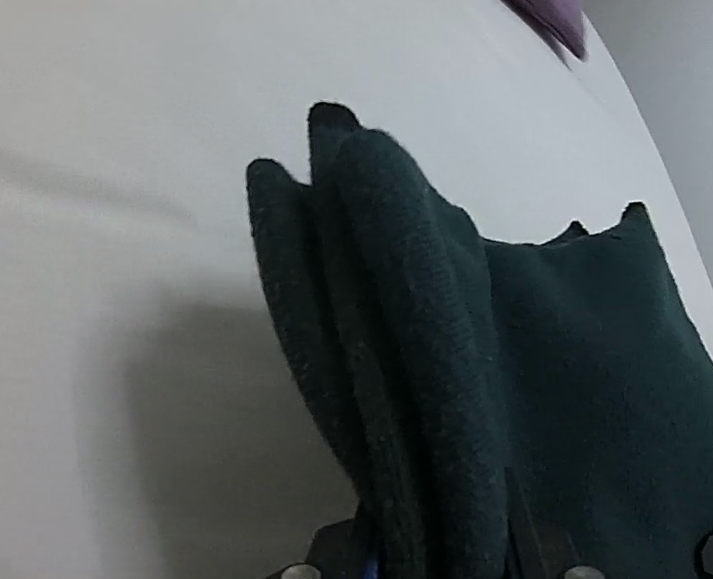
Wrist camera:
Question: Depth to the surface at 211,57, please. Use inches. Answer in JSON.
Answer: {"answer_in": 11.7}

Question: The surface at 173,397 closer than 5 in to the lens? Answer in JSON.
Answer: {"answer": false}

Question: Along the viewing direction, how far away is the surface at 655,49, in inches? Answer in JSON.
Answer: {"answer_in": 72.3}

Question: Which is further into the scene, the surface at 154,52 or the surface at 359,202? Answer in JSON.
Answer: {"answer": "surface at 154,52"}

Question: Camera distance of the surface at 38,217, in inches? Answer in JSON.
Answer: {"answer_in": 7.7}

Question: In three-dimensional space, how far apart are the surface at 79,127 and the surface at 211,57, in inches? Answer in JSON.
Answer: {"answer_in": 4.3}

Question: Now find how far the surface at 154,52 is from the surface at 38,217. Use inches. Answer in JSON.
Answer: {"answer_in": 5.3}

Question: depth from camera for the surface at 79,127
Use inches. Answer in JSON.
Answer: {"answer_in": 8.8}

